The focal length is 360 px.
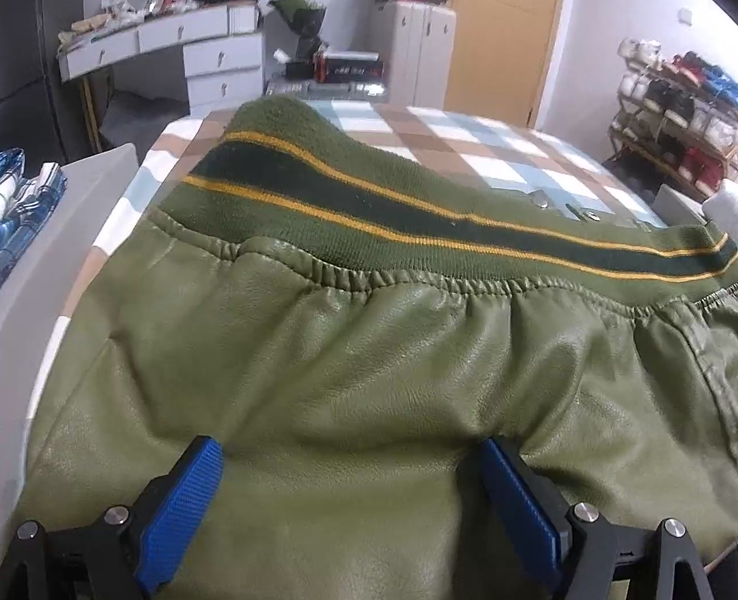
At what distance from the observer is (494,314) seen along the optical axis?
0.410 feet

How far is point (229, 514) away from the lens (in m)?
0.081

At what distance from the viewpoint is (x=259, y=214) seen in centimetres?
13.1

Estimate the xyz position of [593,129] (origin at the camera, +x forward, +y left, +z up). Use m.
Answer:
(1.613, -1.315, 1.046)

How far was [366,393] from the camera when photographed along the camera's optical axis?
0.101m

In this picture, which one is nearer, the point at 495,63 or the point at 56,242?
the point at 56,242

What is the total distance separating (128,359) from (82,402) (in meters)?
0.023

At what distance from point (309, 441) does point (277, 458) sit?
11 millimetres

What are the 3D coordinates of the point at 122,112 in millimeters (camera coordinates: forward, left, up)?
(1183, 1104, 923)

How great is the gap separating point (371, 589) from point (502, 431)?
0.064 metres

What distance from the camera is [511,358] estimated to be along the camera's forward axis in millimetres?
117

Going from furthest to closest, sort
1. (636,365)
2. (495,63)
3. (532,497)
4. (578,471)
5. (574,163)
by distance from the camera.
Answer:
(495,63) → (574,163) → (636,365) → (578,471) → (532,497)

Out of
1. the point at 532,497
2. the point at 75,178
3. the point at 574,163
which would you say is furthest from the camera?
the point at 574,163

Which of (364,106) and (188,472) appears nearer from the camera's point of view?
(188,472)

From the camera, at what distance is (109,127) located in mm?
1155

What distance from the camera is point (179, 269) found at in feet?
0.391

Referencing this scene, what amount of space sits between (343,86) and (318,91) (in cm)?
8.9

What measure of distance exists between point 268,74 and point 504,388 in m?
1.539

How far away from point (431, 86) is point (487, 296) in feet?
5.099

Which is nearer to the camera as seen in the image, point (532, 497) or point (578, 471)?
point (532, 497)

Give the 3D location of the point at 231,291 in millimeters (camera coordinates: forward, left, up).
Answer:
(114, 46, 4)

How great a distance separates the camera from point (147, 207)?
0.753 feet

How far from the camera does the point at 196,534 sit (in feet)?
0.244
